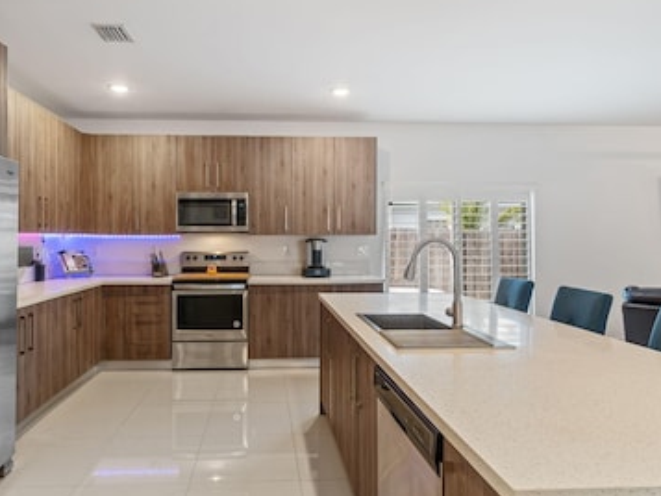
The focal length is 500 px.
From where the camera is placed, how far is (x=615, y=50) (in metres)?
3.67

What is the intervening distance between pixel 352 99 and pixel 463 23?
5.47 ft

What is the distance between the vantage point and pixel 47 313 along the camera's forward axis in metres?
3.43

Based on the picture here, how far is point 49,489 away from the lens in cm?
244

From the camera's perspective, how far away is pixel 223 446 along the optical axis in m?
3.00

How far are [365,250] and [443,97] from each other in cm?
180

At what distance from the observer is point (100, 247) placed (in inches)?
203

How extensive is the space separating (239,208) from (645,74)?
3.67m

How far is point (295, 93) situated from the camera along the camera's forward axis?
446 centimetres

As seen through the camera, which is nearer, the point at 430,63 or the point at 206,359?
the point at 430,63

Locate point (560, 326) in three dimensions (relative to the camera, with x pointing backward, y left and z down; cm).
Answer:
(-235, -103, 36)

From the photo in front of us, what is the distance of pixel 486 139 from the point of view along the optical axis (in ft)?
19.2

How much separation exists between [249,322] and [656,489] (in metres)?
4.20

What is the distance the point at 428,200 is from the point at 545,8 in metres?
2.94

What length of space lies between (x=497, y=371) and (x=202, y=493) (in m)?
1.71

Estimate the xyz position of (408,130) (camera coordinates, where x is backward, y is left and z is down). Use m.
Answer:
(-5.73, -0.86, -1.33)

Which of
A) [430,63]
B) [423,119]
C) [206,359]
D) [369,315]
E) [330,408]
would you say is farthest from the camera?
[423,119]

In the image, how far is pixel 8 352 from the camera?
8.22 feet

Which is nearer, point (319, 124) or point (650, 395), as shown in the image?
point (650, 395)

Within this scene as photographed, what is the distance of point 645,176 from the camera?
6090mm

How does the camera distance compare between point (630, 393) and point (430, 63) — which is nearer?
point (630, 393)

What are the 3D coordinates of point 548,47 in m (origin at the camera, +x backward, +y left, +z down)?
(-3.56, -1.48, -1.38)

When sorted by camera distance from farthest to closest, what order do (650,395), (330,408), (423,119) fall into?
(423,119)
(330,408)
(650,395)
